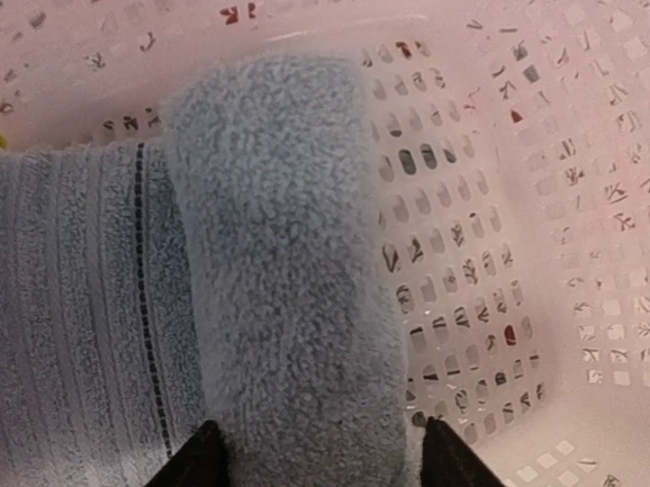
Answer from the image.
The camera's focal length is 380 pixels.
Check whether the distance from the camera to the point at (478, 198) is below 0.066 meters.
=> Nope
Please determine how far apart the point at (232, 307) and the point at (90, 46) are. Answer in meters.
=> Looks like 0.142 meters.
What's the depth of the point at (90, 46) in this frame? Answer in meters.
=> Its depth is about 0.133 meters.
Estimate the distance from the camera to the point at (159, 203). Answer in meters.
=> 0.112 meters or so.
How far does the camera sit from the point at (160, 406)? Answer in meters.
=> Depth: 0.107 meters.
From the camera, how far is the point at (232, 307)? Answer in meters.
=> The depth is 0.079 meters.
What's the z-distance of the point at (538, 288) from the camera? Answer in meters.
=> 0.151 meters from the camera.
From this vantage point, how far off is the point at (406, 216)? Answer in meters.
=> Around 0.145 meters.
